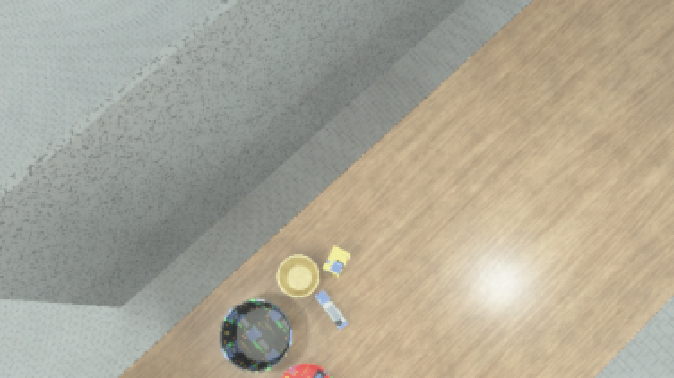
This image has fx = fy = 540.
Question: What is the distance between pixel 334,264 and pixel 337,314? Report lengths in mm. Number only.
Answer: 111

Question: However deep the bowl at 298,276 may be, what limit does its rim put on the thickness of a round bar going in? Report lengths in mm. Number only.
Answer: 82

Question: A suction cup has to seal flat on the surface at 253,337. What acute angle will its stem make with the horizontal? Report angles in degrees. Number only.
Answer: 90

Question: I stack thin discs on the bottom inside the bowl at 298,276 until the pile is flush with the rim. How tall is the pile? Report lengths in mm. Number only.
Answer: 40

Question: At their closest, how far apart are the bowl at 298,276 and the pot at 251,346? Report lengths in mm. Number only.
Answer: 32

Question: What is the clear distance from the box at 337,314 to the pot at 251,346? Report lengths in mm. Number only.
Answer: 71

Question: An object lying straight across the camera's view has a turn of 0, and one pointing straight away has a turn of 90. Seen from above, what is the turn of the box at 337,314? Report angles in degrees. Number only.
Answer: 53

